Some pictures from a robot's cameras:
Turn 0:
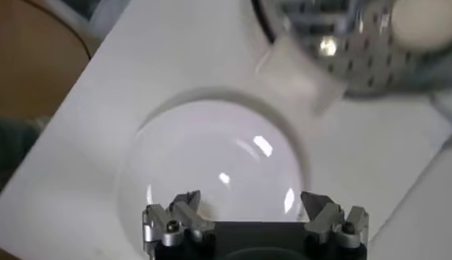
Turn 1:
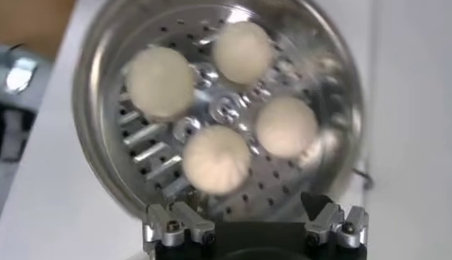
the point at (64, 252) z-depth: 39.0cm.
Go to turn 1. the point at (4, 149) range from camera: 77.5cm.
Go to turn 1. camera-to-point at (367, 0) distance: 56.3cm.
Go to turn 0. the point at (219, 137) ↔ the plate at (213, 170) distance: 6.0cm.
